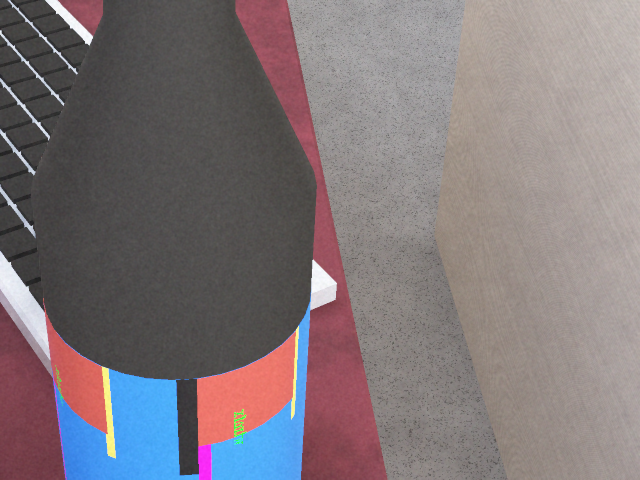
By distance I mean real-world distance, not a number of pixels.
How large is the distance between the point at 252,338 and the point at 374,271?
4.531 ft

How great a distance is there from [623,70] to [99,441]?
769 millimetres

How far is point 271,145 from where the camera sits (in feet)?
1.049

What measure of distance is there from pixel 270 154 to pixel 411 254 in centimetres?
143.3

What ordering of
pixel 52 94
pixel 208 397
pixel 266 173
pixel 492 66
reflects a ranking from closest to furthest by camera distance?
pixel 266 173
pixel 208 397
pixel 52 94
pixel 492 66

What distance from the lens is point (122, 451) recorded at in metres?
0.358

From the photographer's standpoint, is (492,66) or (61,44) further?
(492,66)

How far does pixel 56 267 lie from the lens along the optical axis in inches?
12.93

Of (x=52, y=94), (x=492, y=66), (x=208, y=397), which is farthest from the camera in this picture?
(x=492, y=66)

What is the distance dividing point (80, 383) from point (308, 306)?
6.7 centimetres

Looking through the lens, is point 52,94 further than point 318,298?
Yes

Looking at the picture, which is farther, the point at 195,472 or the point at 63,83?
the point at 63,83

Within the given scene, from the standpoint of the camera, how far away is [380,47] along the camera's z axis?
7.088 feet

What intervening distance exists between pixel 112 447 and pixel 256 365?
50 mm

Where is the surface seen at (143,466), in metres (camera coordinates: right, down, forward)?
(-0.050, 0.064, 0.360)

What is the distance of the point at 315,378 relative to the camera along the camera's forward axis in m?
0.547

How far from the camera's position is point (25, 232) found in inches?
23.10

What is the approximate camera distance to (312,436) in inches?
20.55

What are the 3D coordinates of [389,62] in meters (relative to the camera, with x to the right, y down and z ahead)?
(0.115, -0.295, 2.125)

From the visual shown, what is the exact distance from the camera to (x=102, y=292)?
1.054ft

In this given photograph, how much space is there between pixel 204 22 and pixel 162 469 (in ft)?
0.433

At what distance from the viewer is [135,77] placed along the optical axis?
301mm

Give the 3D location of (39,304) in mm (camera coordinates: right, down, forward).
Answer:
(-121, 28, 554)
